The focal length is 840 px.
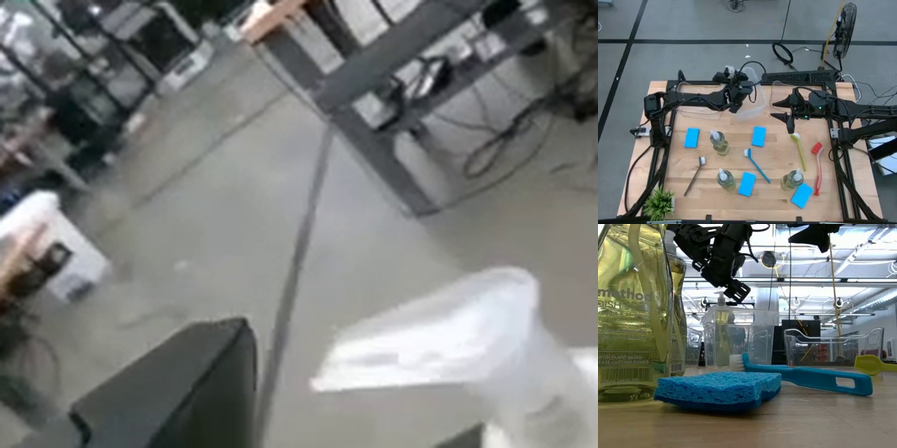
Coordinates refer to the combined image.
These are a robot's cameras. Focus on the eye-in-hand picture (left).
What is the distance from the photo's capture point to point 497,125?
2.828 metres

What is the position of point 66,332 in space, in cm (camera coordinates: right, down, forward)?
(-123.6, 57.4, 458.3)

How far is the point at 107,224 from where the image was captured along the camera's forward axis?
17.785 feet

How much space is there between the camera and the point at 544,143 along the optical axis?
251.6 centimetres

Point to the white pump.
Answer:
(446, 338)

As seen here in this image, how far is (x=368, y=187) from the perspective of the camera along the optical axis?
3.247 metres

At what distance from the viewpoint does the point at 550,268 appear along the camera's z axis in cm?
206.8

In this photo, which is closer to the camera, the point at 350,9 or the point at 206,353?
the point at 206,353

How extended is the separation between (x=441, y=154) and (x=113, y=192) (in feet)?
9.955

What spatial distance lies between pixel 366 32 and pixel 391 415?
1.499 meters

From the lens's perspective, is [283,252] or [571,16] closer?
[571,16]

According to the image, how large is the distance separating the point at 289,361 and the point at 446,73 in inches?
42.29

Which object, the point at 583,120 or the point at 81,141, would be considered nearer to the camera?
the point at 583,120

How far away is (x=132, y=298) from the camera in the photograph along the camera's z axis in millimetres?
4261

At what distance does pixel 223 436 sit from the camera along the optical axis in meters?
0.090

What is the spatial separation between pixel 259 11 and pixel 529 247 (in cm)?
101.7

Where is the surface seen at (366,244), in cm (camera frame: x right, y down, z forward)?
(23.7, 6.8, 290.0)

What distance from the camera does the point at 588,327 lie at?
5.952 feet
